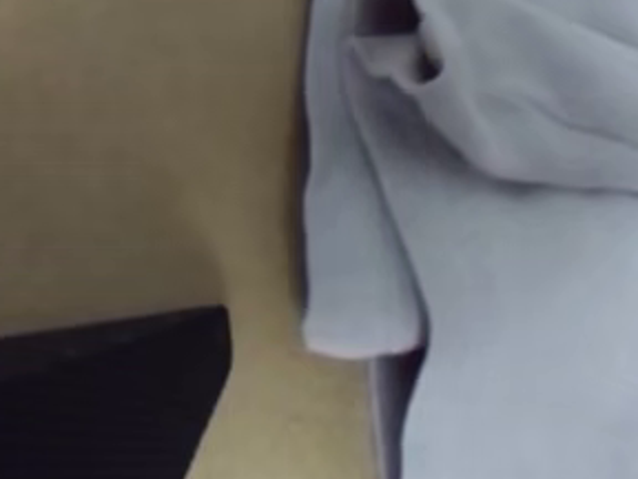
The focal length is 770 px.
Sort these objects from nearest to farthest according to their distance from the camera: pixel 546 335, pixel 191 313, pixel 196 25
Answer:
pixel 191 313 < pixel 196 25 < pixel 546 335

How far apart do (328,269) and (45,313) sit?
0.05 metres

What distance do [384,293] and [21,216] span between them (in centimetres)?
6.1

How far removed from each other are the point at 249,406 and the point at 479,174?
6.0 centimetres

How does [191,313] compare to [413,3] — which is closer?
[191,313]

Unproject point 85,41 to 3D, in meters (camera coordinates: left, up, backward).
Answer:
(0.038, 0.030, -0.115)

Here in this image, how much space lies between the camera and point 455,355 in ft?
0.44

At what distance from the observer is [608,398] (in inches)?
6.14

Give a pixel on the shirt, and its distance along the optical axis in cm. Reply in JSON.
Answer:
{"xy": [568, 256], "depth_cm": 15.1}

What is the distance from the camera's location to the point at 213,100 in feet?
0.41

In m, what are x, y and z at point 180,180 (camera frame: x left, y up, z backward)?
(0.022, 0.009, -0.123)

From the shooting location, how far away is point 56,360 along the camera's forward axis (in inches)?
2.78

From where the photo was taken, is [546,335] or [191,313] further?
[546,335]

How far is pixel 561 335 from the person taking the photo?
0.490 ft

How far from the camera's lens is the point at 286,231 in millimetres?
132

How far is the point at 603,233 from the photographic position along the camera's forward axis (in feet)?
0.52

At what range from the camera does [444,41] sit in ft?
0.44

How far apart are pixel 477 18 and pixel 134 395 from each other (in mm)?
96
